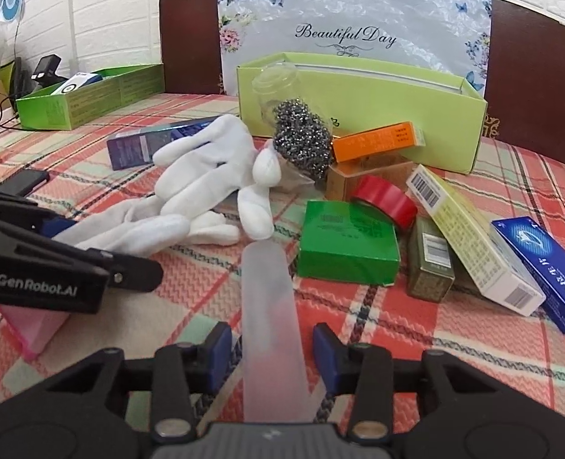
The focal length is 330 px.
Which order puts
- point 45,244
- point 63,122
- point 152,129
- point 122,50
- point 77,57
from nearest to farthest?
point 45,244 < point 152,129 < point 63,122 < point 122,50 < point 77,57

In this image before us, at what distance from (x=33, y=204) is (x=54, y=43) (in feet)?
3.218

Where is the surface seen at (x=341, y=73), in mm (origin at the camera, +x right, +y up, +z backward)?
(60, 159, -314)

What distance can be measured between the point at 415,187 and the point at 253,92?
0.218 m

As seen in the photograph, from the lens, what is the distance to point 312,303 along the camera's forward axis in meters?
0.178

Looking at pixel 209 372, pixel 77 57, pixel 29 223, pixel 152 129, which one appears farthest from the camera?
pixel 77 57

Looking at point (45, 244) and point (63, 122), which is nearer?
point (45, 244)

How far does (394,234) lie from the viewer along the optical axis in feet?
0.666

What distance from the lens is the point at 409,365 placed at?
87mm

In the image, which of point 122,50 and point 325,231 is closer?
point 325,231

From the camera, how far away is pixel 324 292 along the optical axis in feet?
0.610

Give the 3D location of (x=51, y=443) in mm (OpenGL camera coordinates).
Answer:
(-41, -37, -40)

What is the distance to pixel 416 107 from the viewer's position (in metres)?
0.305

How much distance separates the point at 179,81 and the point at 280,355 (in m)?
0.680

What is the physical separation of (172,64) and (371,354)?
0.725 meters

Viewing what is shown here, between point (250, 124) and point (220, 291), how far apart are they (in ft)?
0.832

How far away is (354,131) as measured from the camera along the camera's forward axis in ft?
1.135

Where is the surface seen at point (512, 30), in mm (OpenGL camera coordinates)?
(355, 311, -357)

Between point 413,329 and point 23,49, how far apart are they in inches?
54.87

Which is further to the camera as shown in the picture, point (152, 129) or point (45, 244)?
point (152, 129)

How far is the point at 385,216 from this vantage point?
216 mm

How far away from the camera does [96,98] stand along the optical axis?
0.510 metres

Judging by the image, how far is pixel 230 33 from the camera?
546mm
